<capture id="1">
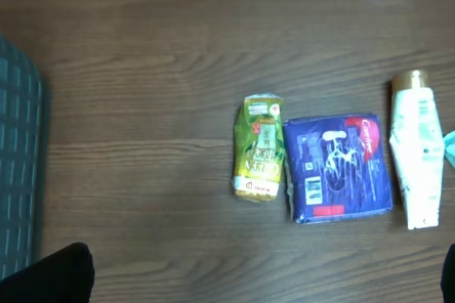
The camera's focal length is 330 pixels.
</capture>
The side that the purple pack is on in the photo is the right.
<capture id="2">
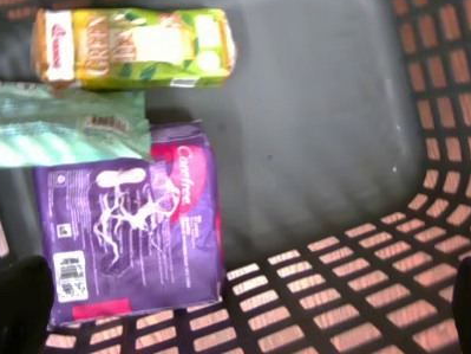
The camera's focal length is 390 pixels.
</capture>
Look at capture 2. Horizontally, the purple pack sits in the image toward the left.
